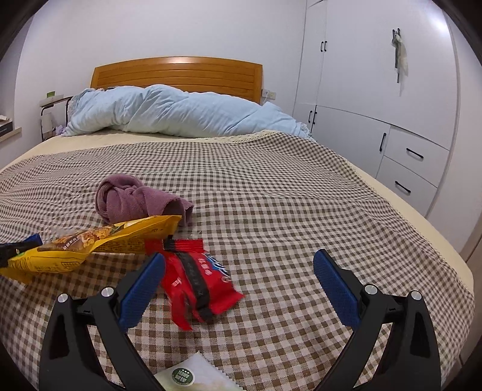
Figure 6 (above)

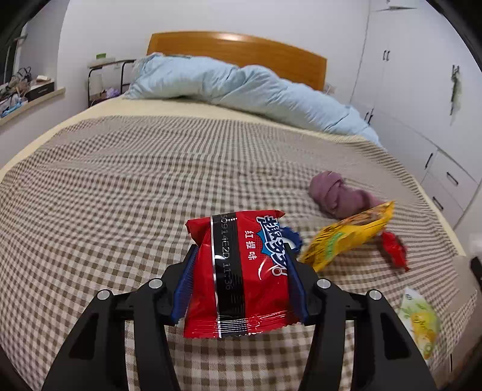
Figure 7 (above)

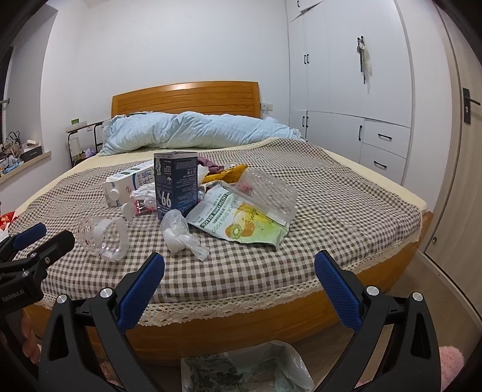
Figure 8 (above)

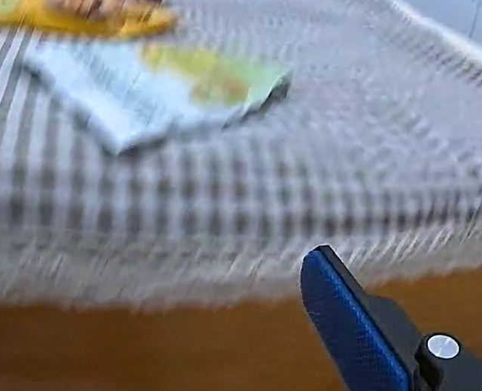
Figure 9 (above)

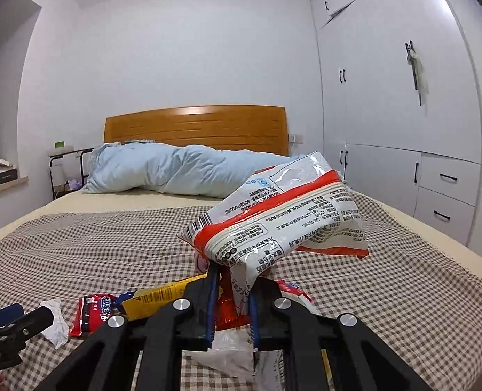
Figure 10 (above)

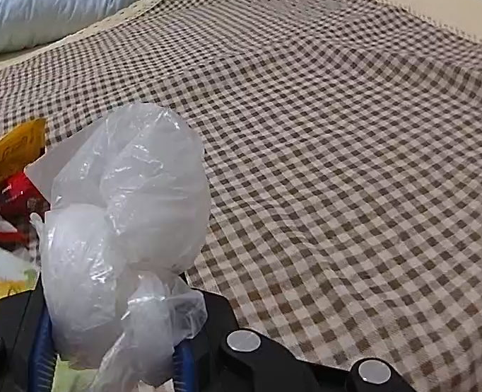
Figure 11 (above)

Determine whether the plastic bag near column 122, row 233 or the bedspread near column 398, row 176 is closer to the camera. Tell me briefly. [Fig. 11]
The plastic bag is closest.

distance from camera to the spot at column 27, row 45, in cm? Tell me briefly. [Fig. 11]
Around 83.4 cm.

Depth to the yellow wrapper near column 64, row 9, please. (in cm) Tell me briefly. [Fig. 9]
Around 32.0 cm.

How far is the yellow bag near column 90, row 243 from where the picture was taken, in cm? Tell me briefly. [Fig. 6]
Maybe 12.9 cm.

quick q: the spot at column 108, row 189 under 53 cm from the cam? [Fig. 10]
No

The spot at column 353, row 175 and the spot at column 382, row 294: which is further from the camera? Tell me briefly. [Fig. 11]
The spot at column 353, row 175 is farther.

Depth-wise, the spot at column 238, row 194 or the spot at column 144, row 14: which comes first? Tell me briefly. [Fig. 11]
The spot at column 238, row 194 sits closer.

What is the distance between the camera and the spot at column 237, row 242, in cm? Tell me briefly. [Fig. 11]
It's about 27.6 cm away.

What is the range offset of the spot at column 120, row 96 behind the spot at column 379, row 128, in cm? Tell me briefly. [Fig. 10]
By about 51.1 cm.

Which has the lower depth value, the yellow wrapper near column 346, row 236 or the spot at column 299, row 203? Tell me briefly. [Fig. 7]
The yellow wrapper near column 346, row 236 is closer.

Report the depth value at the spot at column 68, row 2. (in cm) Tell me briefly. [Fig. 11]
It's roughly 79.8 cm from the lens.

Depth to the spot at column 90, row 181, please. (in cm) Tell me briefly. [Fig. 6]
Approximately 29.1 cm.

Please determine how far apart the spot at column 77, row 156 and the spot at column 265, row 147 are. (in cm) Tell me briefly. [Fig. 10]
I'd say 182.3 cm.

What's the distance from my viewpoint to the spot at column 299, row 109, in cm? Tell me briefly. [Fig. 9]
Its depth is about 28.4 cm.

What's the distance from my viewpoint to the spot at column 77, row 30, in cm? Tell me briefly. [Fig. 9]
32.6 cm, roughly.

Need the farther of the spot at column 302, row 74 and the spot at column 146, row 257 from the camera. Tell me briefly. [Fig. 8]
The spot at column 302, row 74 is further away.

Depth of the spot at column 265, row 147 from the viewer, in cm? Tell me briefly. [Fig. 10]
The spot at column 265, row 147 sits about 198.4 cm away.

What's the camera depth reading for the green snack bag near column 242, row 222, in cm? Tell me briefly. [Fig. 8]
Depth: 32.2 cm.

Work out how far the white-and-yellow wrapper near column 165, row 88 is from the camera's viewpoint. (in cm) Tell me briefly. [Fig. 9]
Estimated at 23.9 cm.

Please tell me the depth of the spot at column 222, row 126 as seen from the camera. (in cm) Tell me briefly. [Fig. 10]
Its depth is about 190.3 cm.

